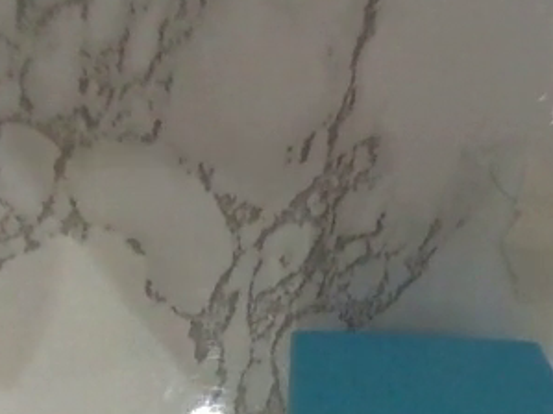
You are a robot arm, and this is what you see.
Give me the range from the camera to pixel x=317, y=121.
8.9cm
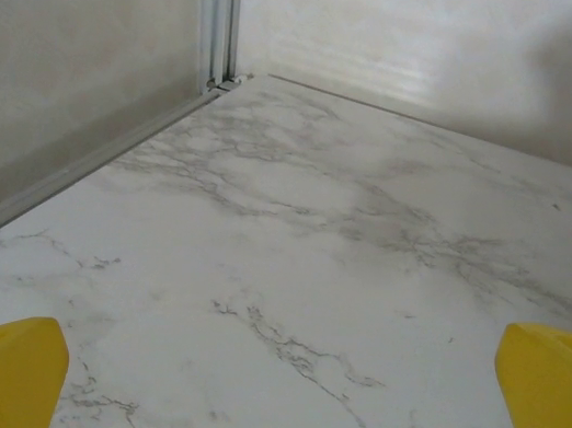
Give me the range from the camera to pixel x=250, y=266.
26.3cm
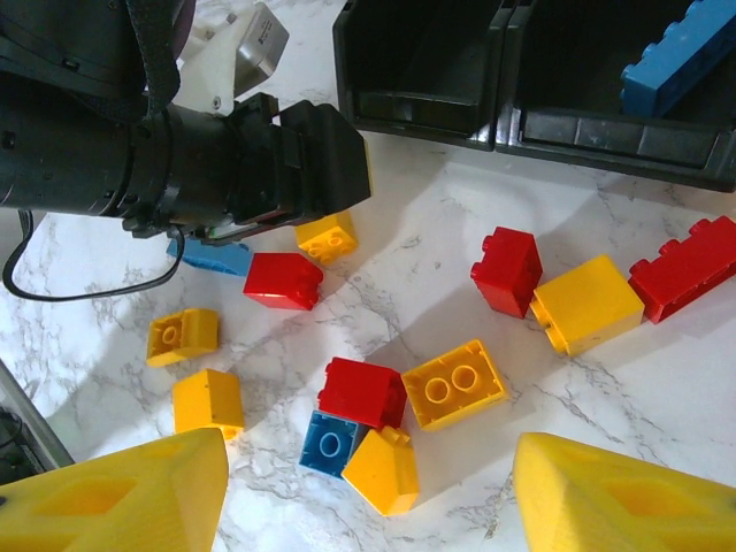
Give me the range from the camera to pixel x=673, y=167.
21.9cm
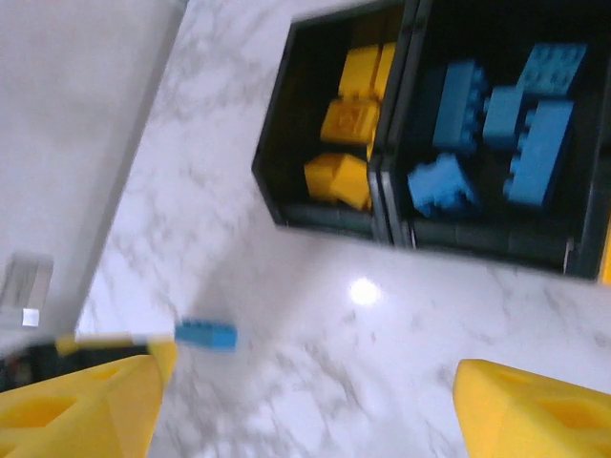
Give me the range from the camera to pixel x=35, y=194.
57.2cm
